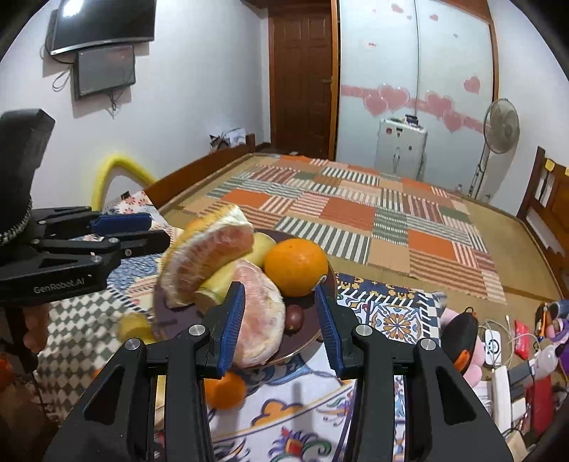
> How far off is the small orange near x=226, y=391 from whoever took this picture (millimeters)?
124 mm
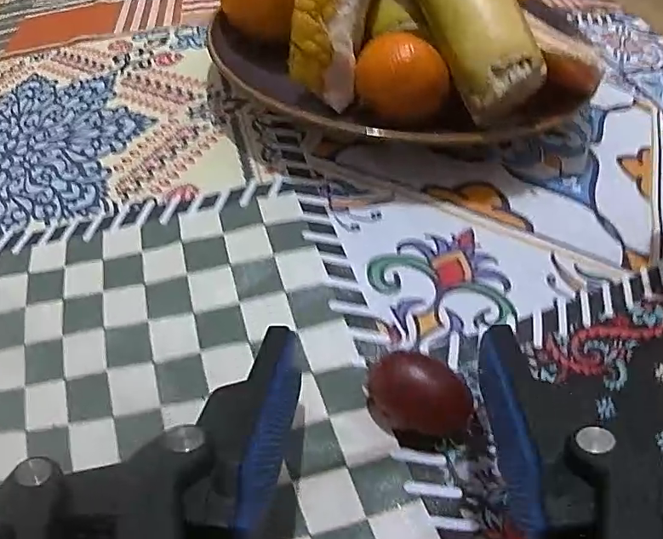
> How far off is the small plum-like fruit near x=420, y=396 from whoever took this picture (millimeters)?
125 mm
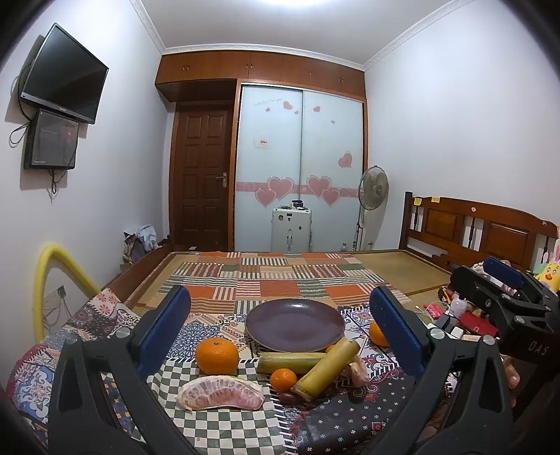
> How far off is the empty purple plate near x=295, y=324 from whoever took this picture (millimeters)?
406 mm
